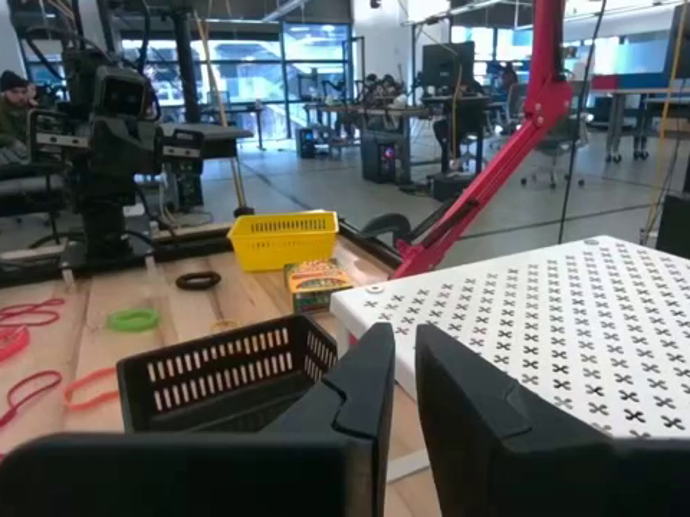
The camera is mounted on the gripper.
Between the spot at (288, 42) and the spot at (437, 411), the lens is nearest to the spot at (437, 411).
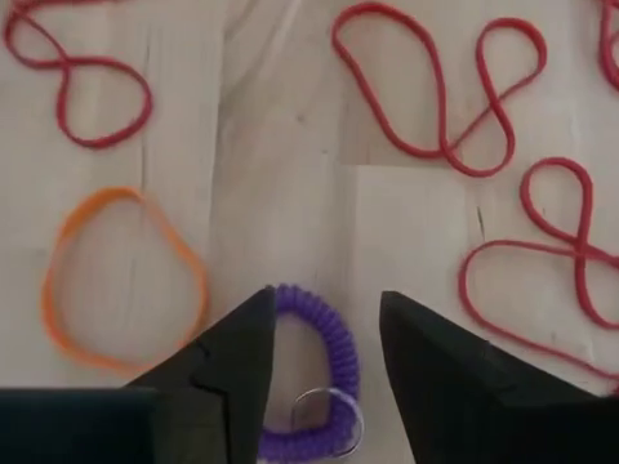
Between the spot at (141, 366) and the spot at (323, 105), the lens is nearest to the spot at (141, 366).
